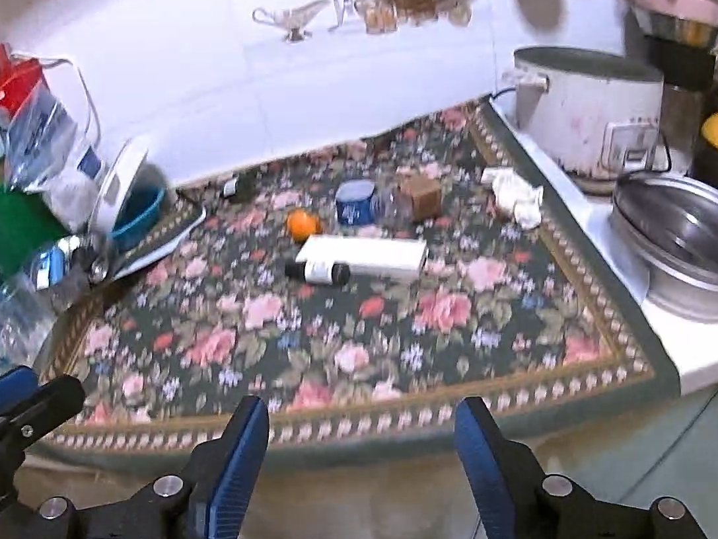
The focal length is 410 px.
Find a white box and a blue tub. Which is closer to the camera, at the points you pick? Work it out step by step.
White box: pixel (370, 256), depth: about 46.6 cm
Blue tub: pixel (355, 203), depth: about 52.7 cm
Depths: 46.6 < 52.7
Closer to the camera: white box
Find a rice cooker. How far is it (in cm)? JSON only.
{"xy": [588, 114], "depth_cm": 42.5}
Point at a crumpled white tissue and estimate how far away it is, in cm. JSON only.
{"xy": [519, 196], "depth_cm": 48.0}
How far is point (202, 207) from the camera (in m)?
0.671
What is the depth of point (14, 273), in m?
0.475
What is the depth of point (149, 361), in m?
0.433
